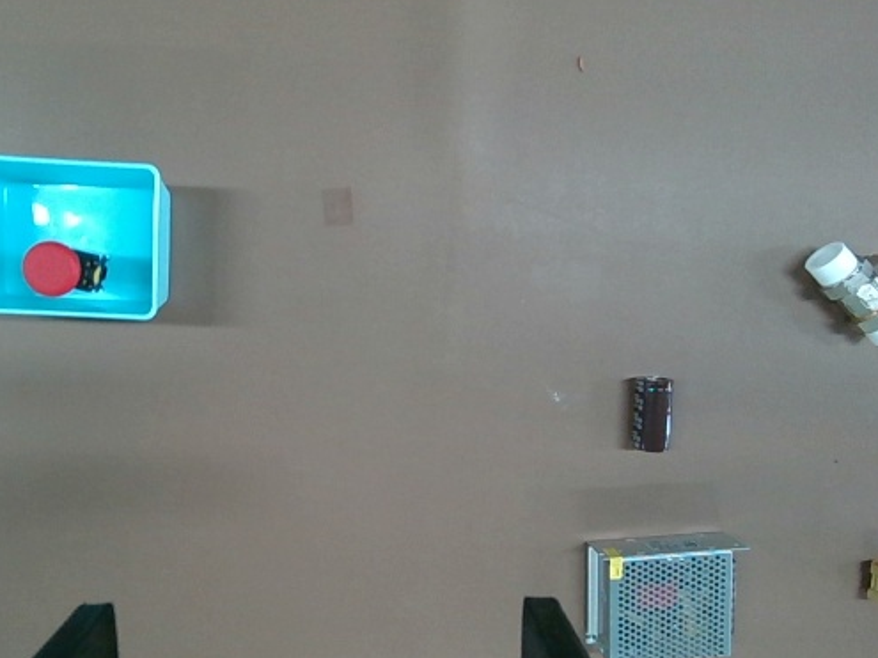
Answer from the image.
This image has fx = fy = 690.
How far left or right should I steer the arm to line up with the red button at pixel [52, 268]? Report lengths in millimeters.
Left 209mm
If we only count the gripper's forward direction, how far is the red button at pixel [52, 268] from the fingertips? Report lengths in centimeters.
32.0cm
